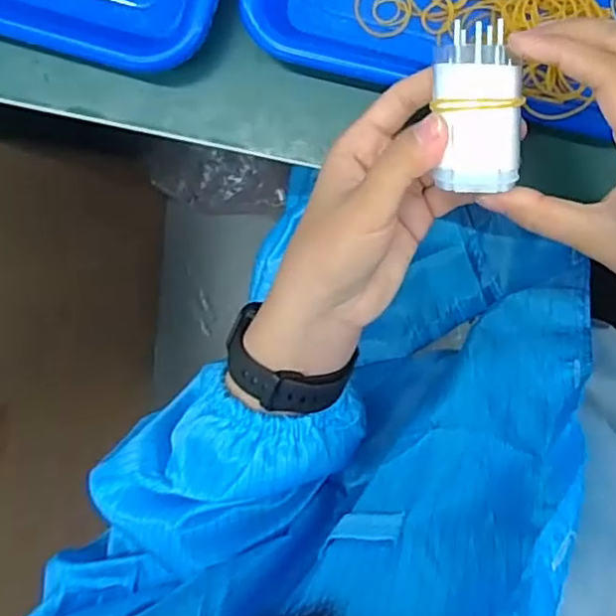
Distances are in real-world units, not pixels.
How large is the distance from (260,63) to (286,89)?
0.021m

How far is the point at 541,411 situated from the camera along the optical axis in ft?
1.145

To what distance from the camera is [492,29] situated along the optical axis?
313 millimetres

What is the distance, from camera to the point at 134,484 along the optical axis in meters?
0.340

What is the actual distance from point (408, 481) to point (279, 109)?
20.1 cm

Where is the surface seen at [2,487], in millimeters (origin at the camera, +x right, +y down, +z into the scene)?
(-263, 148, 740)

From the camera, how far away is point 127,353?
99.0 centimetres

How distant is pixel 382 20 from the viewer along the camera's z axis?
1.066 feet

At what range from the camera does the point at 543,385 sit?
1.200 feet

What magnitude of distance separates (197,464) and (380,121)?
0.178 meters

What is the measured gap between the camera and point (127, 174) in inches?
37.37

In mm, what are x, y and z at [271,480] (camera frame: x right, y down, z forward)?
(-10, 74, 333)

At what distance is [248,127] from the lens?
35.1 centimetres

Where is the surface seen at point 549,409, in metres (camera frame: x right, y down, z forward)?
(0.136, 0.055, 0.349)

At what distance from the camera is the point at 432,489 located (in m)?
0.306
